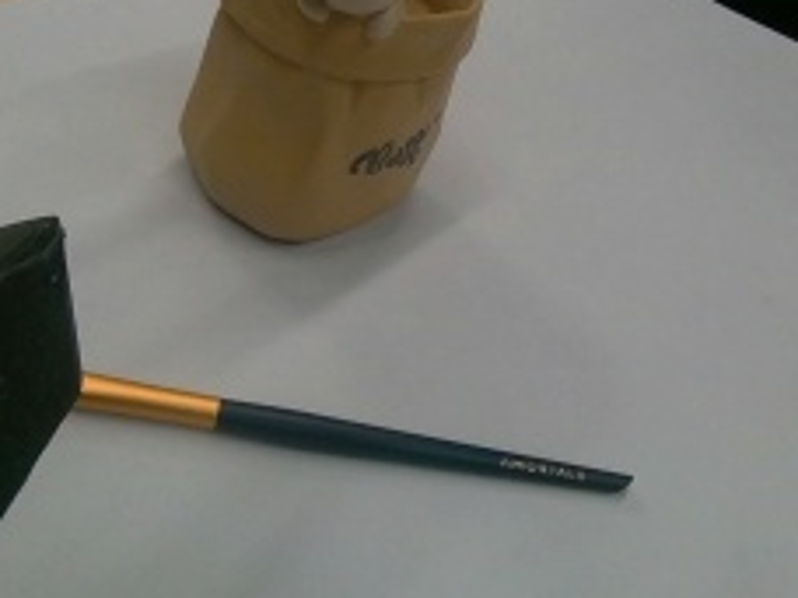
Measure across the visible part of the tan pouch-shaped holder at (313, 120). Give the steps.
Real size ≈ 7.4 cm
Edge pixels: (206, 47), (441, 118)
Apparent size = sqrt((441 - 206)^2 + (118 - 47)^2) = 245 px
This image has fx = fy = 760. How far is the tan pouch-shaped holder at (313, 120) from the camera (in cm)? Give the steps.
Distance from the camera = focal length * real size / apparent size = 760 * 7.4 / 245 = 23.0 cm
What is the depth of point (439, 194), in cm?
28.1
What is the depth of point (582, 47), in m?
0.419
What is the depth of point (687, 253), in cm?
29.4
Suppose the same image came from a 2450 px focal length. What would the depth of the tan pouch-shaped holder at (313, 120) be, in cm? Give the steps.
Distance from the camera = focal length * real size / apparent size = 2450 * 7.4 / 245 = 74.0 cm
